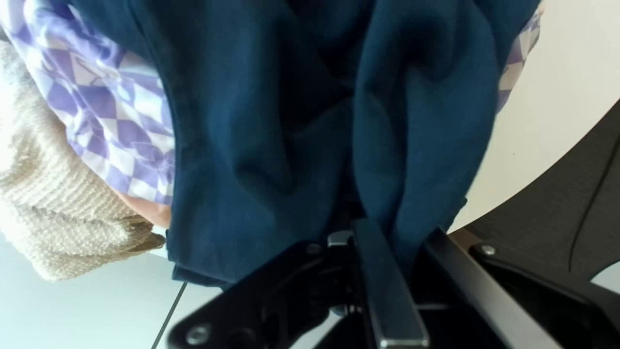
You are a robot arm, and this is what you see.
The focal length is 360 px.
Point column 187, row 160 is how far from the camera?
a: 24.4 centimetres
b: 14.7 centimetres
b
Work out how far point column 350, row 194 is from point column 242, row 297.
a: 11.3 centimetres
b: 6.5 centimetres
b
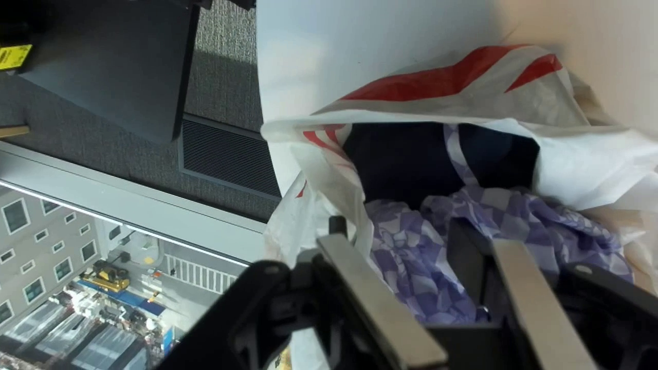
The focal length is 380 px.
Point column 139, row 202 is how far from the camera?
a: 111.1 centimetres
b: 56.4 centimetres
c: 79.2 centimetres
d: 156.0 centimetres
d
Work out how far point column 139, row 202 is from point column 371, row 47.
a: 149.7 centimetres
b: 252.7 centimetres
a
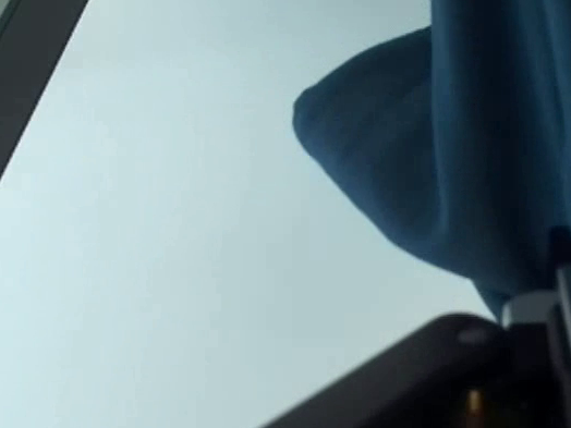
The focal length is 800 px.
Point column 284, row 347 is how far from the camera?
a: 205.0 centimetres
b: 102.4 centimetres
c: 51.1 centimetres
b
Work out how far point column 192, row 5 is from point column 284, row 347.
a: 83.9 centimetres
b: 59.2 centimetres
b
